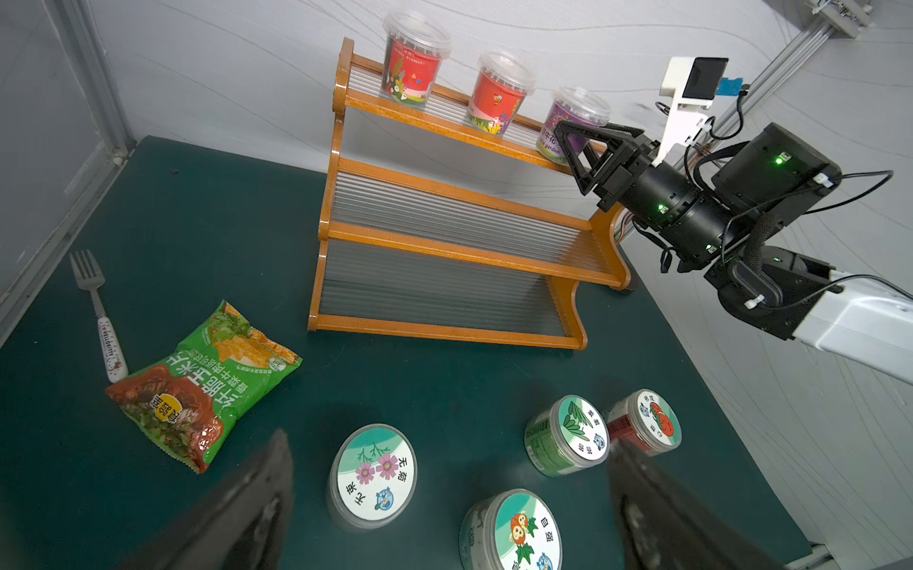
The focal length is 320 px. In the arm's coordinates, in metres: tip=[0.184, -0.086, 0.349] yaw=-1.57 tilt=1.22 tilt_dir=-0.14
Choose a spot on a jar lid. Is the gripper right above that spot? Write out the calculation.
Jar lid: pixel (505, 68)
Spot straight below the gripper: (339, 543)
Offset right in the picture ≈ 0.062 m
Offset up in the picture ≈ 0.359 m
Picture right, in the arm's axes = (cos(yaw), sin(yaw)) = (cos(-1.57), sin(-1.57)) = (0.001, -1.000)
Picture up, in the arm's axes = (-sin(yaw), cos(yaw)) = (1.000, 0.001)
Move = offset right × picture right + offset up × picture up = 0.062 × (0.001, -1.000) + 0.359 × (1.000, 0.001) = (0.359, -0.062) m
New position = tip + move = (0.184, -0.086) + (0.359, -0.062) = (0.543, -0.148) m
Length of the move = √(0.359² + (-0.062)²) = 0.364 m
Lined up (within 0.02 m)? 0.364 ≥ 0.02, so no
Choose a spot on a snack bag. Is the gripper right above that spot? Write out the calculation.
Snack bag: pixel (185, 398)
Spot straight below the gripper: (339, 543)
Offset right in the picture ≈ -0.180 m
Offset up in the picture ≈ 0.105 m
Picture right, in the arm's axes = (cos(yaw), sin(yaw)) = (cos(-1.57), sin(-1.57)) = (0.001, -1.000)
Picture up, in the arm's axes = (-sin(yaw), cos(yaw)) = (1.000, 0.001)
Move = offset right × picture right + offset up × picture up = -0.180 × (0.001, -1.000) + 0.105 × (1.000, 0.001) = (0.105, 0.180) m
New position = tip + move = (0.184, -0.086) + (0.105, 0.180) = (0.289, 0.094) m
Length of the move = √(0.105² + 0.180²) = 0.208 m
Lined up (within 0.02 m)? 0.208 ≥ 0.02, so no
